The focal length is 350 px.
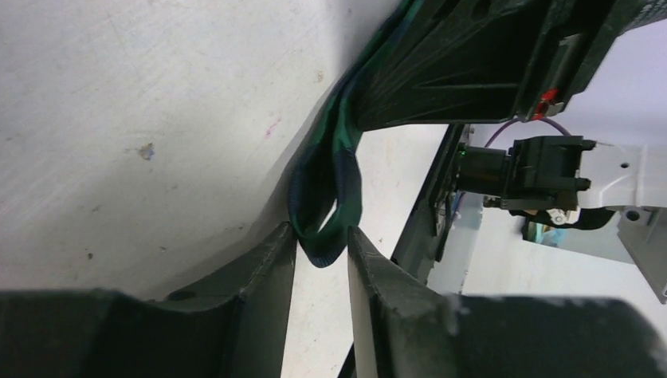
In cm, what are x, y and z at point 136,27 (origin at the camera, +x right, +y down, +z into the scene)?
(-5.2, -4.2, 9.0)

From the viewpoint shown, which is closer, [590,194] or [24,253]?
[24,253]

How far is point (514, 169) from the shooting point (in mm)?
411

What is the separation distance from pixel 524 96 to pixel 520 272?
239.7 cm

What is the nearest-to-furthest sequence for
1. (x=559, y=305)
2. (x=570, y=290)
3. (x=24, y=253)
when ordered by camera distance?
1. (x=559, y=305)
2. (x=24, y=253)
3. (x=570, y=290)

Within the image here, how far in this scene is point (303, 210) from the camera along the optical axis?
0.158m

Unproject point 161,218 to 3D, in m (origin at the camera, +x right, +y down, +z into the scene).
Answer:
(-0.053, 0.009, 0.106)

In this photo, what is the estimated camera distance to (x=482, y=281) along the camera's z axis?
220.9 centimetres

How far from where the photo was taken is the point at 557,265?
2183mm

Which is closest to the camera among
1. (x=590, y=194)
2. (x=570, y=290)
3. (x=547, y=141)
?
(x=590, y=194)

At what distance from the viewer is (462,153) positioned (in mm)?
453

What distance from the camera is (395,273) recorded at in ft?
0.296

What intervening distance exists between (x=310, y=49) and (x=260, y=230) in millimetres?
85

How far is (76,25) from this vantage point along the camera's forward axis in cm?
7.9

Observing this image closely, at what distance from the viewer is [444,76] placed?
6.43 inches

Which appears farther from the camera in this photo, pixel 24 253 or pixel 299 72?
pixel 299 72

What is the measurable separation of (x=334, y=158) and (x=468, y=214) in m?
0.594

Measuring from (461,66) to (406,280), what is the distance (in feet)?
0.380

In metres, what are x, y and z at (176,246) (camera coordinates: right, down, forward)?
(-0.051, 0.019, 0.112)

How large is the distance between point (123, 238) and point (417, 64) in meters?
0.133

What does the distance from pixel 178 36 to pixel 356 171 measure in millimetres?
95

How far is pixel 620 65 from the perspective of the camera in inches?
21.45

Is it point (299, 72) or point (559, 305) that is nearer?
point (559, 305)
